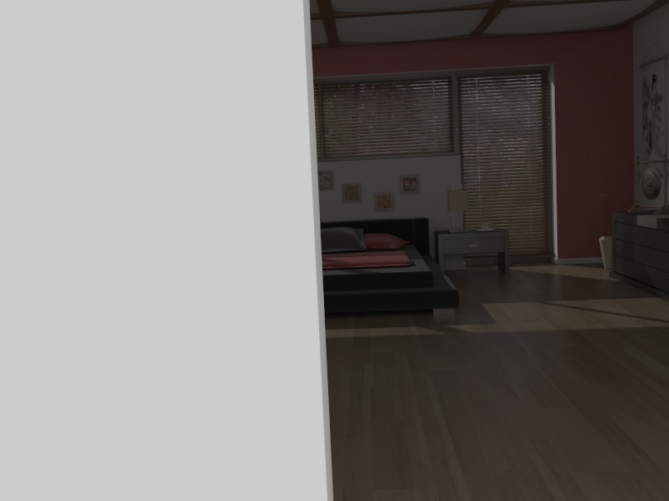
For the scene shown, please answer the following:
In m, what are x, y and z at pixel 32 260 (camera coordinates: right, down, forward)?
(-0.64, 0.02, 1.56)

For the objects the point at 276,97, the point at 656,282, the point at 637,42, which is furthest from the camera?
the point at 637,42

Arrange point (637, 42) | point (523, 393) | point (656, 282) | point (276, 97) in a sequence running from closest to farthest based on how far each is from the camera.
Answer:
point (276, 97) → point (523, 393) → point (656, 282) → point (637, 42)

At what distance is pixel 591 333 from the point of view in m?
4.66

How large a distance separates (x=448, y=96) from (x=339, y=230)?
2057 mm

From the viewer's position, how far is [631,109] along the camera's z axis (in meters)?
7.69

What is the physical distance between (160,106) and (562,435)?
2152mm

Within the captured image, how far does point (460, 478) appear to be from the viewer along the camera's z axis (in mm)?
2570

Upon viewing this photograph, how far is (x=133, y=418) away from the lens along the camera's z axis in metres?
1.59

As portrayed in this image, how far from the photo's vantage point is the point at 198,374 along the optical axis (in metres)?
1.57

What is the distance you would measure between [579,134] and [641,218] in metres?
1.93

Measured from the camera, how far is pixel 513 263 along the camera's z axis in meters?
8.12

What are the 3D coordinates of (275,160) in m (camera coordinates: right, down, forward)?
(-0.12, -0.19, 1.52)

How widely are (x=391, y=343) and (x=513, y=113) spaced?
4190 mm

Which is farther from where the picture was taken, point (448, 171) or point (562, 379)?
point (448, 171)

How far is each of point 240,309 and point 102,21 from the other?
66 cm

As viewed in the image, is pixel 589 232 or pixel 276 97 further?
pixel 589 232

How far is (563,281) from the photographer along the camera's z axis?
265 inches

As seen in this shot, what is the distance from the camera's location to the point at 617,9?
250 inches

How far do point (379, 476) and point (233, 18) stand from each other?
1728 millimetres

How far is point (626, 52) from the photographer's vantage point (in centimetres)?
763

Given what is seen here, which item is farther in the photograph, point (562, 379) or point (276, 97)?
point (562, 379)

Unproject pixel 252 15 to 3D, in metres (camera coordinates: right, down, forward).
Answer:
(-0.17, -0.48, 1.49)
